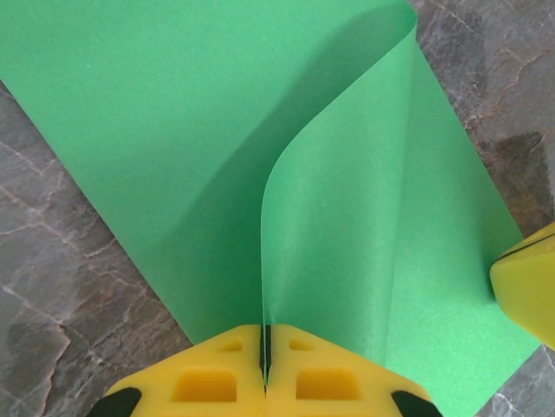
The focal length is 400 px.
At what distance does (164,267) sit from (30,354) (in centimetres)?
3.2

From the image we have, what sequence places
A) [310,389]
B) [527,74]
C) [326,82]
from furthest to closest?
1. [527,74]
2. [326,82]
3. [310,389]

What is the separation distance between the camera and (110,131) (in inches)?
3.31

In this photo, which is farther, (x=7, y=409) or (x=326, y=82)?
(x=326, y=82)

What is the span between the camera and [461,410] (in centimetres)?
11.6

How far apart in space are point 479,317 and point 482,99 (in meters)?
0.064

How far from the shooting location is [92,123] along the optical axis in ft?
0.272

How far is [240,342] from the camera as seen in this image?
82 mm

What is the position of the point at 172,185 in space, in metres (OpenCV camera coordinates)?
(-0.024, -0.005, 0.089)

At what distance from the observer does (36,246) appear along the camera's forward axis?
3.18 inches

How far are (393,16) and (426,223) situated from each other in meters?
0.057

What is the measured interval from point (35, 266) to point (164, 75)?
0.049m

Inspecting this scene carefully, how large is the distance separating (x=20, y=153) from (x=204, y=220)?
0.041 m

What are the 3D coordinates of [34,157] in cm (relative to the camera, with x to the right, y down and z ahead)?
(-5.1, -1.1, 8.1)

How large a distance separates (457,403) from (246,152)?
9.2cm

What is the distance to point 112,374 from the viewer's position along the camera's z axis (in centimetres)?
8.6

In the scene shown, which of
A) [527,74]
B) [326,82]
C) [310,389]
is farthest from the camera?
[527,74]

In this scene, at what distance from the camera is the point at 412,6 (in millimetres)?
111

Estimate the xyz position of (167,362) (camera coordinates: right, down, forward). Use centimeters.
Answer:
(-2.0, 2.8, 7.2)

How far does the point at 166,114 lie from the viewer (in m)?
0.088

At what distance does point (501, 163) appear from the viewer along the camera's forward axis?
12.1cm

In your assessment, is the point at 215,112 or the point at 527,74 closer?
the point at 215,112

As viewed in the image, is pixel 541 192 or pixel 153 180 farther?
pixel 541 192
